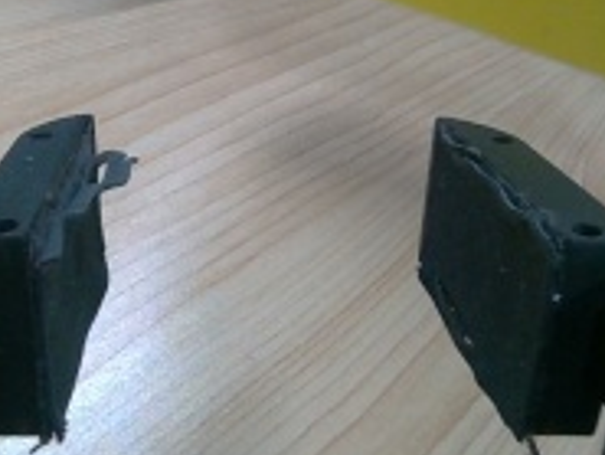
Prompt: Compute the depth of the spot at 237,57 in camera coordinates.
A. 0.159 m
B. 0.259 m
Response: B.

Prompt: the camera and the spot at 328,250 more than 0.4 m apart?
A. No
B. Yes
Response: A.

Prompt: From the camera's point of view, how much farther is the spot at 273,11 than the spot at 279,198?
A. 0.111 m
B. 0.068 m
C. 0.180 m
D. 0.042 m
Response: B.

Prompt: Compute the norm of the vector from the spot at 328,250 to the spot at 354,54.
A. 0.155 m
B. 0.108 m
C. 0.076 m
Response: B.

